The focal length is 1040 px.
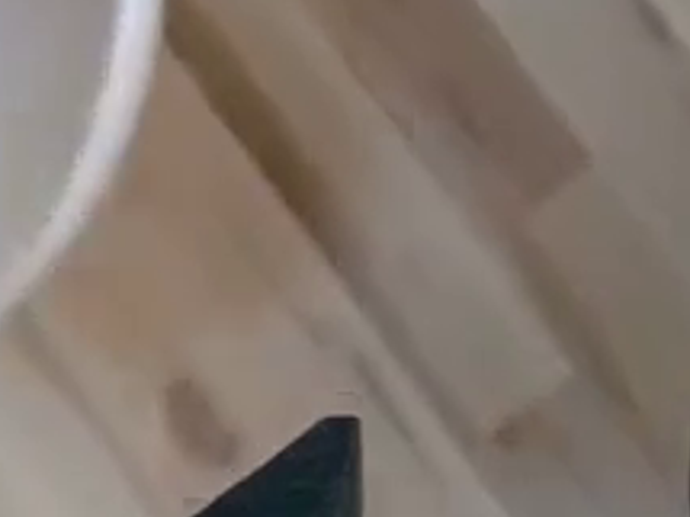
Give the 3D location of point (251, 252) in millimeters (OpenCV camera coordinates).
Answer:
(-29, -2, 343)

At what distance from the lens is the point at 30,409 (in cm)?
35.5

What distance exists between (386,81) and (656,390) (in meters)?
0.13

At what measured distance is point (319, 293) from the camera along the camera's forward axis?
339mm

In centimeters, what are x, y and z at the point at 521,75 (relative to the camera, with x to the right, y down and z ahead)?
(5.7, -5.8, 32.9)

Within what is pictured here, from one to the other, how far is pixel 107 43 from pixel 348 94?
126 millimetres

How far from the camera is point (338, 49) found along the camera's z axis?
34.0cm

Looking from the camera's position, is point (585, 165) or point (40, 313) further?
point (40, 313)

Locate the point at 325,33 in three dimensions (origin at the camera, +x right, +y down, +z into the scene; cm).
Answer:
(-0.5, -7.3, 34.1)

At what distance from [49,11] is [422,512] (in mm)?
188

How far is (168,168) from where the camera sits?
349mm

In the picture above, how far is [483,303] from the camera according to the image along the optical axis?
12.95 inches

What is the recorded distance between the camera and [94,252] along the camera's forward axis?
353mm

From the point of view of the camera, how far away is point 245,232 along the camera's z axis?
344mm

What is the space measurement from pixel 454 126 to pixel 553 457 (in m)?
0.11

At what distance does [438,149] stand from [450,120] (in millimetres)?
10

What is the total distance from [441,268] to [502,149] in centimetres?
4.2

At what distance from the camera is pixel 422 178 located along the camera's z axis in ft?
1.09

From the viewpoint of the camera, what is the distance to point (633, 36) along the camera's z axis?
1.059 feet
